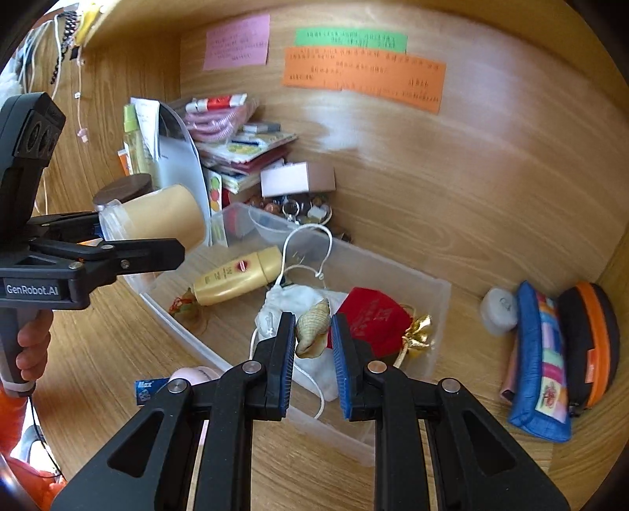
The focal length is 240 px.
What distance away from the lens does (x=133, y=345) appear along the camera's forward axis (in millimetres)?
201

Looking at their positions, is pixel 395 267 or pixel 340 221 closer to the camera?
pixel 395 267

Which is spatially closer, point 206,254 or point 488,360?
point 488,360

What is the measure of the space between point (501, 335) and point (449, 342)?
0.308 ft

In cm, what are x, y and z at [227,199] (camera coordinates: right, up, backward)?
(-10.8, 7.9, -29.2)

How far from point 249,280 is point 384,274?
0.442 ft

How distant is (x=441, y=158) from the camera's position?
234 millimetres

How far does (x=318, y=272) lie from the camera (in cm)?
26.4

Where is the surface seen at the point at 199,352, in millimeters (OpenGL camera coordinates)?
(-73, -60, -140)

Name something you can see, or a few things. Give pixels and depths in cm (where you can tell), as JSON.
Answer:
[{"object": "blue pencil case", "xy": [543, 362]}, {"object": "black-orange case", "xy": [590, 342]}, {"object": "yellow sunscreen bottle", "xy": [240, 281], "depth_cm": 24.0}, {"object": "small seashell", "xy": [313, 328], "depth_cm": 11.7}, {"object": "red pouch", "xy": [374, 320], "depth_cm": 18.1}, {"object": "bin", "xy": [440, 291], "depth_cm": 19.9}]

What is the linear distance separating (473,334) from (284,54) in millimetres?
444

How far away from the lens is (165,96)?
1.085 feet

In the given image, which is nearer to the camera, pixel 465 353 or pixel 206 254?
pixel 465 353

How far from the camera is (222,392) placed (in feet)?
0.210

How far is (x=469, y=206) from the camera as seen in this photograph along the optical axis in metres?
0.244

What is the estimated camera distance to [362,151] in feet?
0.923

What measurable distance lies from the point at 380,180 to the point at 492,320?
0.771 ft

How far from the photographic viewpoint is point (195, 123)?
0.876 ft
